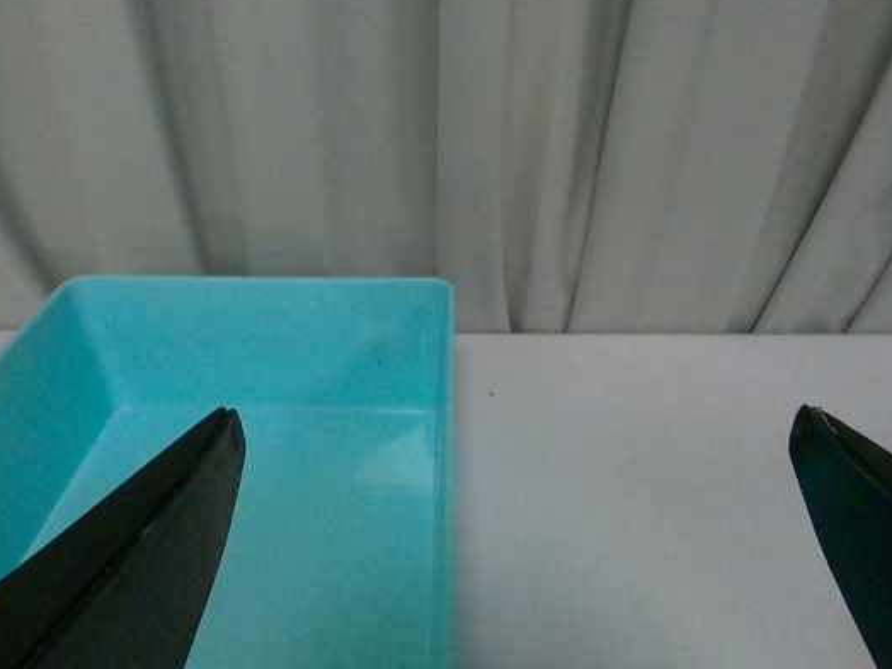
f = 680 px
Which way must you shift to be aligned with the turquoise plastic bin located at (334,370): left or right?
Confirmed: left.
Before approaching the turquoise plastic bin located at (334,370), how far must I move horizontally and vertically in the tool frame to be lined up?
You'd move 3.2 inches left and 8.4 inches down.
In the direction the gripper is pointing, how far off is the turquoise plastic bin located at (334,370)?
The turquoise plastic bin located at (334,370): 11.1 inches.
